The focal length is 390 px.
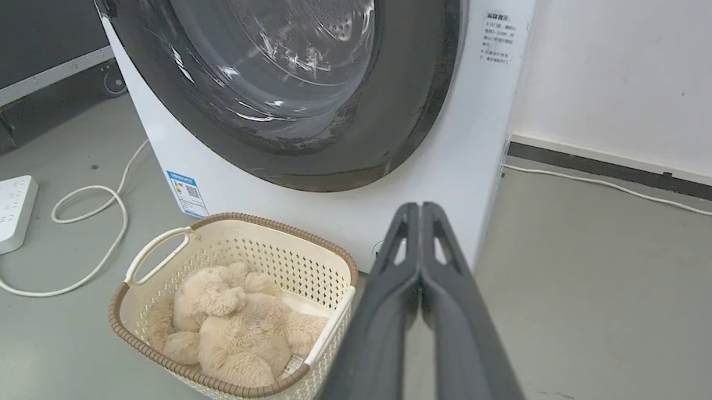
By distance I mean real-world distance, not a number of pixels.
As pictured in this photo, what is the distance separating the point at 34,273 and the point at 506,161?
1064mm

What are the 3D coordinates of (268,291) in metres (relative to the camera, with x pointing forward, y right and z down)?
(0.646, -0.138, 0.145)

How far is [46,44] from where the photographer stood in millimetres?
1124

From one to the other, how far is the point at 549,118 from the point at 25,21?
1363mm

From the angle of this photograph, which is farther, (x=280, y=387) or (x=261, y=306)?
(x=261, y=306)

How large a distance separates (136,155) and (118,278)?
443 millimetres

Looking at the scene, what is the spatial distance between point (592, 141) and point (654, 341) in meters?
0.50

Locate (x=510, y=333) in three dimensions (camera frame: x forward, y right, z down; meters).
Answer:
(0.629, 0.262, 0.228)

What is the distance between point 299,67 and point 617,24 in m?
0.67

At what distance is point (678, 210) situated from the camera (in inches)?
32.23

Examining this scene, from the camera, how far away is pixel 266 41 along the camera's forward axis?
0.54 meters

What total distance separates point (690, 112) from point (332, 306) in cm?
86.4

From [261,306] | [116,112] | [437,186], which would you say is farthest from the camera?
[116,112]

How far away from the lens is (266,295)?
0.61 metres

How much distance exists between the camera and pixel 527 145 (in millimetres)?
972

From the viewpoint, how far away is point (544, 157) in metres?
0.97

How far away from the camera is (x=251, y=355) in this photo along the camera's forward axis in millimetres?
534

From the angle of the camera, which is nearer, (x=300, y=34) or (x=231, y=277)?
(x=300, y=34)

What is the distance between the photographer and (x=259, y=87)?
58.3 centimetres

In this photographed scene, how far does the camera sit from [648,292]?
66.3 cm

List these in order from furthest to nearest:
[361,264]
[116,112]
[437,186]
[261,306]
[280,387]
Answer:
[116,112] → [361,264] → [261,306] → [437,186] → [280,387]

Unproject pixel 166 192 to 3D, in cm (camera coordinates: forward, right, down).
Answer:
(96.9, -44.1, -1.9)
